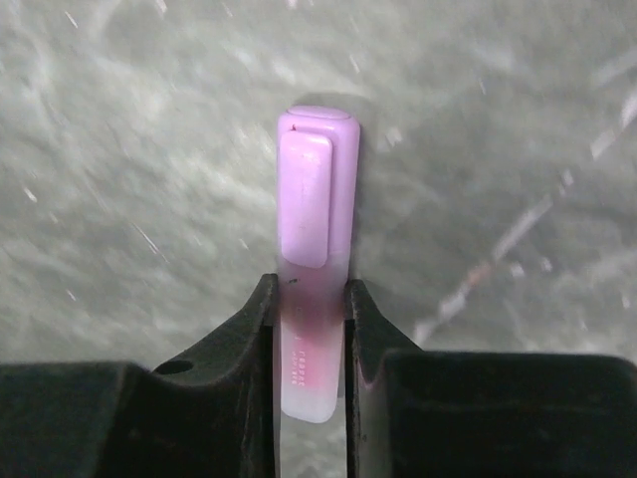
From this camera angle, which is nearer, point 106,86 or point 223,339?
point 223,339

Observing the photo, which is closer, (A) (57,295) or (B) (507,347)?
(B) (507,347)

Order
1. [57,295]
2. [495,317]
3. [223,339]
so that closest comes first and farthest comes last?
[223,339] → [495,317] → [57,295]

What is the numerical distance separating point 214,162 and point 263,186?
0.018m

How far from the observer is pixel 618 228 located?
0.123 m

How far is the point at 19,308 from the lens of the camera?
19.4 cm

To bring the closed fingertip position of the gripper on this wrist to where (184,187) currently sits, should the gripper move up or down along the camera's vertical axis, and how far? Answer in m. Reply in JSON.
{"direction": "up", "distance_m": 0.035}

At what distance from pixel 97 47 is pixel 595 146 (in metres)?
0.148

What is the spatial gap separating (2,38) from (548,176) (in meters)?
0.172

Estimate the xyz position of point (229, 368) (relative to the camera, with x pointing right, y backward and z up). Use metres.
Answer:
(-0.015, -0.075, -0.022)

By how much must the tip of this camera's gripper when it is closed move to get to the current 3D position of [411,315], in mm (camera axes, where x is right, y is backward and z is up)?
(32, -3, -9)

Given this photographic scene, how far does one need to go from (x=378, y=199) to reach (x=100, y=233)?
0.106 meters

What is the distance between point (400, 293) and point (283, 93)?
0.250ft

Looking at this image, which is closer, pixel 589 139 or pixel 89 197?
pixel 589 139

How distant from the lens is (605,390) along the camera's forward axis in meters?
0.033

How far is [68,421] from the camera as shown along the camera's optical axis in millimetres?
33

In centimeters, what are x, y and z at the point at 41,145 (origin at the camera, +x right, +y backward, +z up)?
(-9.6, -15.3, 3.2)

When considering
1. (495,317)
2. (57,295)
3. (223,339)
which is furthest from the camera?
(57,295)

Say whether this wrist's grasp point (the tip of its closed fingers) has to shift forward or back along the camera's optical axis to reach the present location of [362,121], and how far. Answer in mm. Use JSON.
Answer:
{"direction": "back", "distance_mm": 24}

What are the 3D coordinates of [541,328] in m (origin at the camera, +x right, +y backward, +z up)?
(0.076, -0.144, -0.030)

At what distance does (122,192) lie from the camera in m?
0.155

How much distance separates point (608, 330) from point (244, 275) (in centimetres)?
12.7

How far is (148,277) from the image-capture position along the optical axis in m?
0.170

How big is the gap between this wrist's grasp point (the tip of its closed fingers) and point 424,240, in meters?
0.039

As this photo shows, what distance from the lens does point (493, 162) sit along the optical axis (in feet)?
0.403

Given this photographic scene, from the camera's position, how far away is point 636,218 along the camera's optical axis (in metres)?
0.121

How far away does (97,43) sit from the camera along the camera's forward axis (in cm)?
13.2
